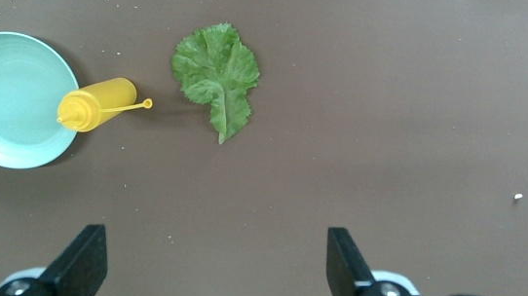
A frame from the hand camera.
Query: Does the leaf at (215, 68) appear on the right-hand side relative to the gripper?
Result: no
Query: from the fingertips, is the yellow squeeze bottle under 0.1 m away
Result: no
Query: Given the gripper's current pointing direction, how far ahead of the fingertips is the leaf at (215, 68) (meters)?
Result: 0.383 m
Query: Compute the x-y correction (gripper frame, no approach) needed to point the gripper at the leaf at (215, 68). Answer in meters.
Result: 0.027 m left / 0.059 m up
